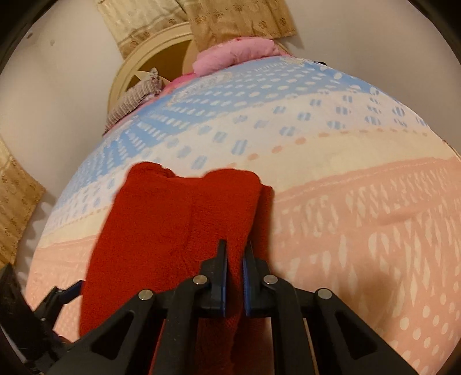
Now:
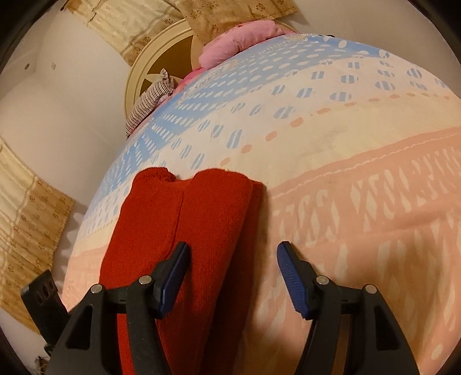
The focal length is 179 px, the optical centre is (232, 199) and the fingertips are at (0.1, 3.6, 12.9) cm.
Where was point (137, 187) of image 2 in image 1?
[133, 180]
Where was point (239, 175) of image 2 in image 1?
[256, 177]
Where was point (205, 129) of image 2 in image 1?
[206, 133]
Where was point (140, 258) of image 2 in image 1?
[145, 252]
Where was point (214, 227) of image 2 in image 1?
[237, 223]
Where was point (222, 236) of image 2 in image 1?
[244, 231]
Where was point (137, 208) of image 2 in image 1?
[135, 201]
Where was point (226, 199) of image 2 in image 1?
[246, 198]
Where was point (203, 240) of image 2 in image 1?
[227, 235]
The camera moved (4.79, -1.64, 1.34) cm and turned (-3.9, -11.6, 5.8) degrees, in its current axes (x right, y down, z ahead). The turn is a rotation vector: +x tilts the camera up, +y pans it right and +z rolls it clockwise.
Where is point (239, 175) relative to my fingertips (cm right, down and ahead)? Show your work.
Match in image 1: (256, 177)
Lens distortion: small
Corrected for the turn = (256, 177) rotated by (3.9, 11.6, -5.8) degrees = (292, 159)
Shift in x = 292 - 239 = 53 px
Pixels from centre = 292 - 232 = 60 px
Depth = (focal length * move right - pixels from centre * move ahead) / shift = (179 * 4.79 - 60 * 1.34) / 53 = (857.41 - 80.4) / 53 = 777.01 / 53 = 14.7 cm
Right of the camera = (x - centre x) * depth / focal length = (239 - 232) * 14.7 / 179 = 0.6 cm
Down from the camera = (y - centre y) * depth / focal length = (175 - 199) * 14.7 / 179 = -2.0 cm
Offset = (right, down, depth) - fingertips = (0.6, -2.0, 14.7) - (0.1, 3.6, 12.9) = (0.5, -5.6, 1.8) cm
Between the fingers? no
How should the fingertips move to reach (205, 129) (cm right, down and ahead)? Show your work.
Match in image 1: (206, 133)
Lens distortion: small
Corrected for the turn = (206, 133) rotated by (3.9, 11.6, -5.8) degrees = (235, 121)
Shift in x = 235 - 205 = 30 px
Pixels from centre = 235 - 232 = 3 px
Depth = (focal length * move right - pixels from centre * move ahead) / shift = (179 * 4.79 - 3 * 1.34) / 30 = (857.41 - 4.02) / 30 = 853.39 / 30 = 28.4 cm
Right of the camera ~ -4.5 cm
Down from the camera ~ -11.8 cm
Offset = (right, down, depth) - fingertips = (-4.5, -11.8, 28.4) - (0.1, 3.6, 12.9) = (-4.6, -15.4, 15.5) cm
Between the fingers? no
